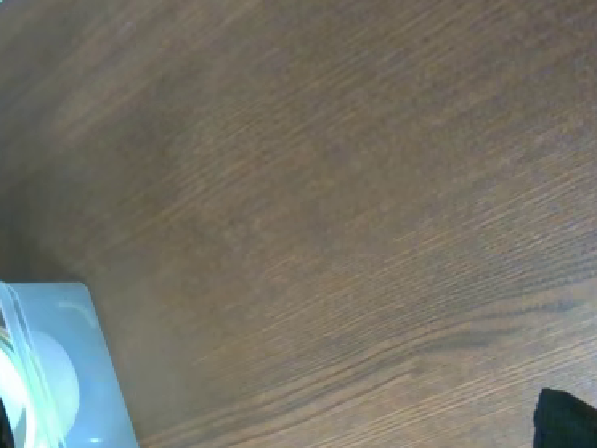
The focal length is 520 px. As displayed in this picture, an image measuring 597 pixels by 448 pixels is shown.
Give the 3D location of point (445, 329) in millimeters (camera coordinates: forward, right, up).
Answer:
(335, 92, -67)

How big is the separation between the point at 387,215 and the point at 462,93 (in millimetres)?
89

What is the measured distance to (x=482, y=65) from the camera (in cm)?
33.3

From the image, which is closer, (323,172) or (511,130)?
(511,130)

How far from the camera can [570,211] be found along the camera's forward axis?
318mm

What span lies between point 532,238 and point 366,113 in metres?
0.13

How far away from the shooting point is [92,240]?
0.41 m

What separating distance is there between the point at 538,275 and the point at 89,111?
347 mm

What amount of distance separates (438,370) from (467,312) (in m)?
0.04

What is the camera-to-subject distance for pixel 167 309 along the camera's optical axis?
388mm

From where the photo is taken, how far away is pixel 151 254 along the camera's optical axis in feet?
1.29

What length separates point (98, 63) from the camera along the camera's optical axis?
1.341 ft

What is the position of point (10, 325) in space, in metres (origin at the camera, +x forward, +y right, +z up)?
(0.309, -0.179, -0.063)

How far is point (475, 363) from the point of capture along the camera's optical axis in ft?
1.08

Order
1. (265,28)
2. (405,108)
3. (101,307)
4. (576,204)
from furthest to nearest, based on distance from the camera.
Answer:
1. (101,307)
2. (265,28)
3. (405,108)
4. (576,204)

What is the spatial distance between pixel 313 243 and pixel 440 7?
6.78 inches

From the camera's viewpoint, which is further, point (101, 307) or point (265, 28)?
point (101, 307)

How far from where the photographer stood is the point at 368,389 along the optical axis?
13.66 inches

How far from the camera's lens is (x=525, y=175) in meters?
0.33

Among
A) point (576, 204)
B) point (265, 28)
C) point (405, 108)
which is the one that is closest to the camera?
point (576, 204)

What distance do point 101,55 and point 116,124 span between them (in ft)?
0.19

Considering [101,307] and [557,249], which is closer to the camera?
[557,249]

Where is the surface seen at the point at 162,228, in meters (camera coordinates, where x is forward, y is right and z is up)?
(0.391, -0.104, -0.004)
